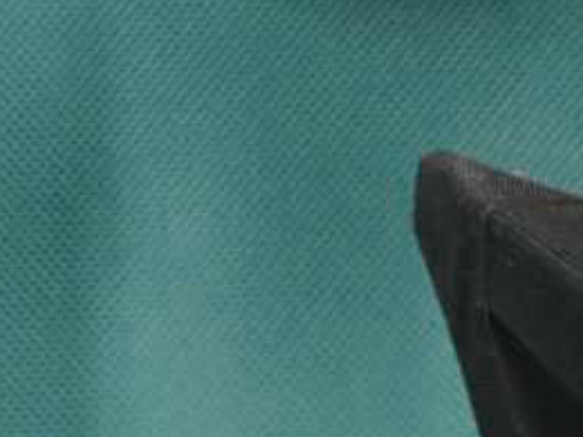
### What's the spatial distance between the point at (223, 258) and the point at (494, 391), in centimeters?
approx. 8.2 cm

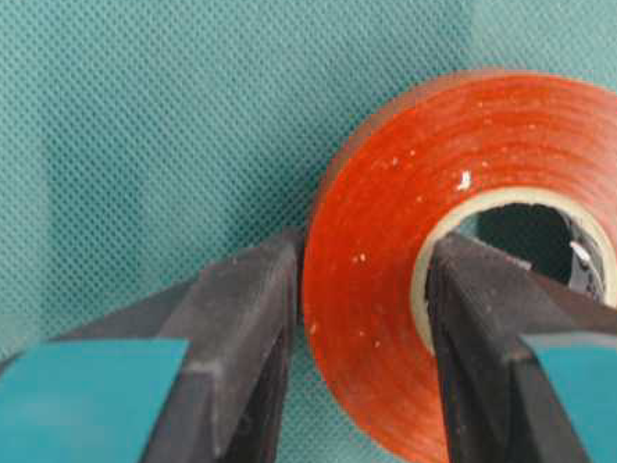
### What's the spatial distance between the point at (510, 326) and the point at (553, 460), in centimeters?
approx. 2.9 cm

